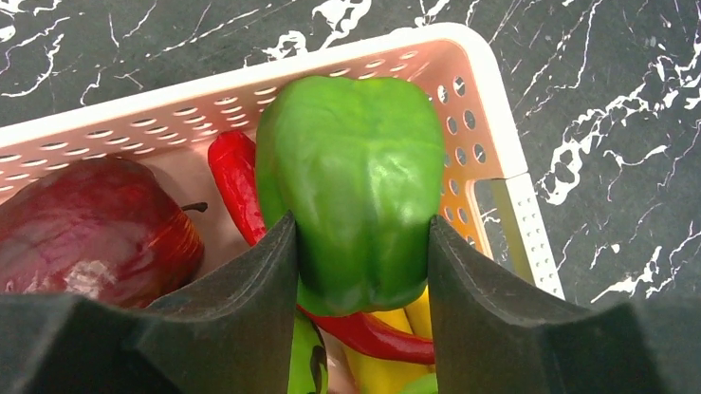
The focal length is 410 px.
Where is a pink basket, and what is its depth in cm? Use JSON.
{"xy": [156, 127], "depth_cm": 15.7}
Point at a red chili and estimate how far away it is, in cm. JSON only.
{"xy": [388, 344], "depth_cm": 17.6}
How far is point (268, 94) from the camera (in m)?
0.16
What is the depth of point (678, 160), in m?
0.28
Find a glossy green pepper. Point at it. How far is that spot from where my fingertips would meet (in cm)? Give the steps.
Where the fingertips would meet: pixel (365, 223), depth ≈ 14.9 cm
Glossy green pepper: pixel (348, 138), depth ≈ 13.1 cm
Ahead = object depth - fingertip depth = 13.1 - 14.9 = -1.8 cm
Right of the fingertips ≈ -0.5 cm
Down from the fingertips ≈ -2.9 cm
Total distance = sqrt(ahead^2 + right^2 + down^2) = sqrt((-1.8)^2 + (-0.5)^2 + (-2.9)^2) = 3.4 cm
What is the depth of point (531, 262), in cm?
16.2
